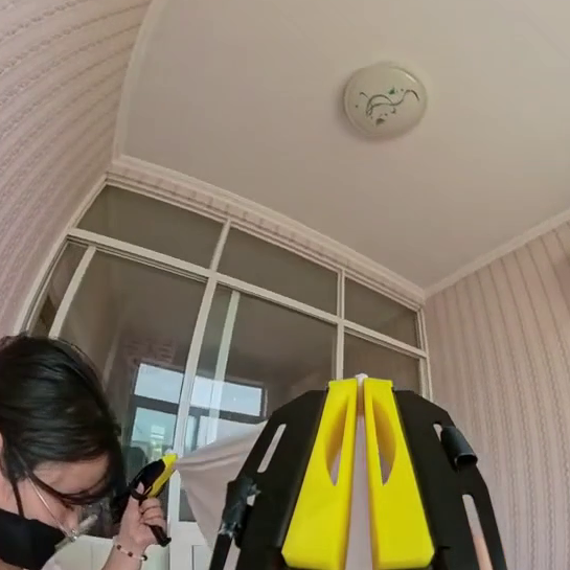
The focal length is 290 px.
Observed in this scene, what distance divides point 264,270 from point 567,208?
2308mm

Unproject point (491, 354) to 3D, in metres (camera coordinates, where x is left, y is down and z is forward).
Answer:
(-1.484, 0.425, 1.714)

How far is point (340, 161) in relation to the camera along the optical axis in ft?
5.936

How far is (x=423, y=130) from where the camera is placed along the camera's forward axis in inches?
59.95

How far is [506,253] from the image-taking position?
1966 millimetres

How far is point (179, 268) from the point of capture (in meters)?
1.875

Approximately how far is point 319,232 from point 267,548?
2326mm

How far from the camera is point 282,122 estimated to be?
167.3 centimetres

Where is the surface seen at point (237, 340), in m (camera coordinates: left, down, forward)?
(0.297, 0.329, 1.807)

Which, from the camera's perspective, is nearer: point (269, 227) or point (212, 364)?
point (212, 364)

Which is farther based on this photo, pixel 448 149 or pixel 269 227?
pixel 269 227

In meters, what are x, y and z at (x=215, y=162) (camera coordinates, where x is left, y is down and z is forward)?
(0.480, -0.828, 1.950)

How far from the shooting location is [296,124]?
1670 millimetres

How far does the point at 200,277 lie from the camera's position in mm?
1904

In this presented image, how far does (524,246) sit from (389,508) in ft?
8.477

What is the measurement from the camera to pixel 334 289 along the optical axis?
89.31 inches

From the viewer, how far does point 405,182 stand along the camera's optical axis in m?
1.825

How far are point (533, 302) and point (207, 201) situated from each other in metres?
2.406

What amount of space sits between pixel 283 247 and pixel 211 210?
587 mm

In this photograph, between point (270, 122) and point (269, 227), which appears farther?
point (269, 227)

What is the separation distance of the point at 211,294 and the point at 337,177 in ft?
3.557
